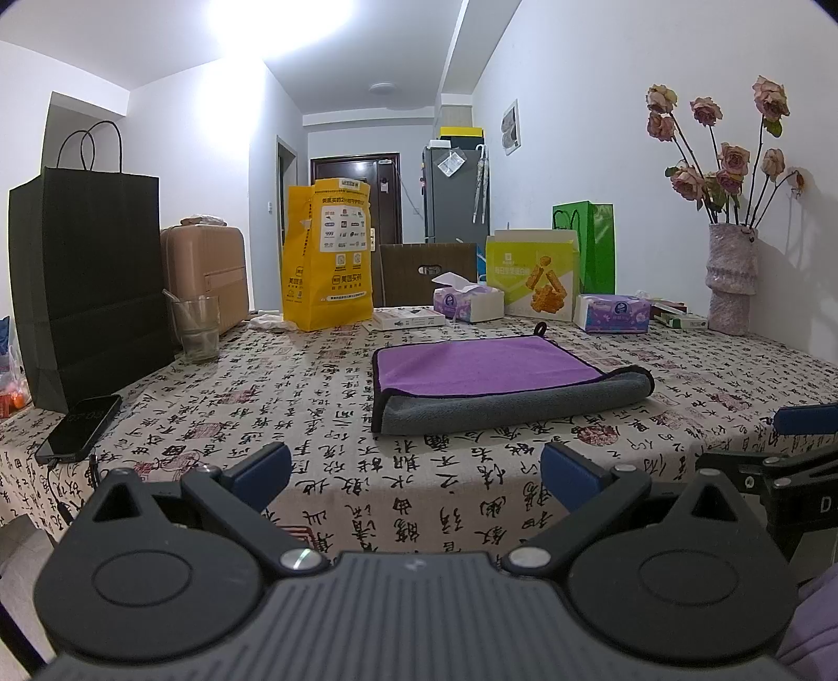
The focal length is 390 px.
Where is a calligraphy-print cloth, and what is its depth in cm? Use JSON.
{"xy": [261, 397], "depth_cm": 42.7}
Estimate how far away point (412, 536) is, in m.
0.268
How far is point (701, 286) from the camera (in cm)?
86.9
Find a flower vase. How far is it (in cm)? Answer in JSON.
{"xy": [730, 277], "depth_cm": 60.9}
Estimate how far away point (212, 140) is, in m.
2.513
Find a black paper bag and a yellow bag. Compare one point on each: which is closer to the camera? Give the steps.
Black paper bag: at (88, 283), depth ≈ 37.9 cm
Yellow bag: at (328, 257), depth ≈ 73.7 cm
Comparison: 37.9 < 73.7
Answer: black paper bag
